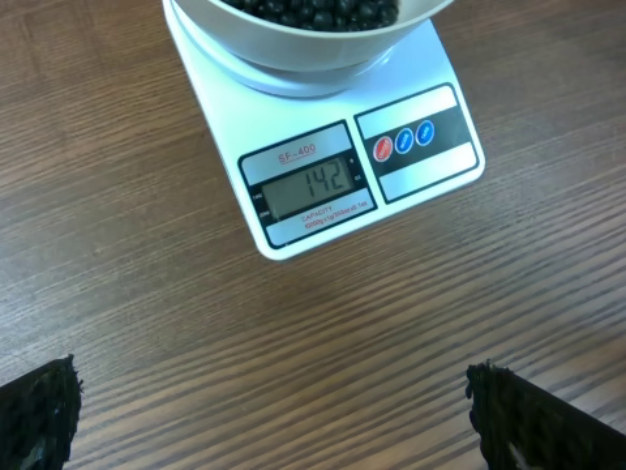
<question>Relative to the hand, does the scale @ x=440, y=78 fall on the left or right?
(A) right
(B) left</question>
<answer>A</answer>
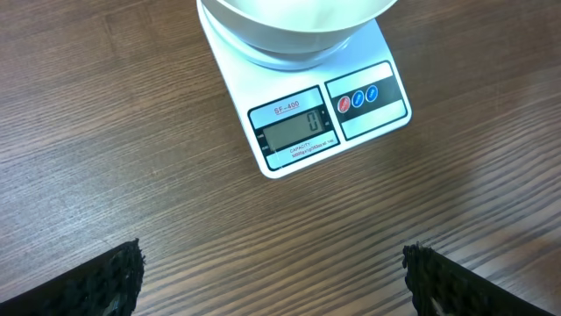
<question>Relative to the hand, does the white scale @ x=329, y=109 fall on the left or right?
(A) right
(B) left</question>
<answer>A</answer>
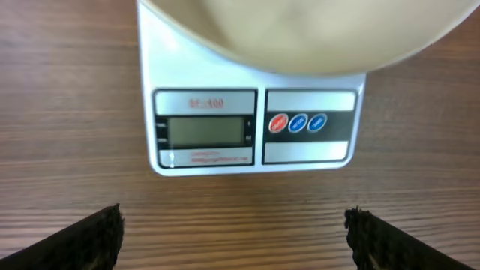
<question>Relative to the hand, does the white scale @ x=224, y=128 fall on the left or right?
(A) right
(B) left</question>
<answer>B</answer>
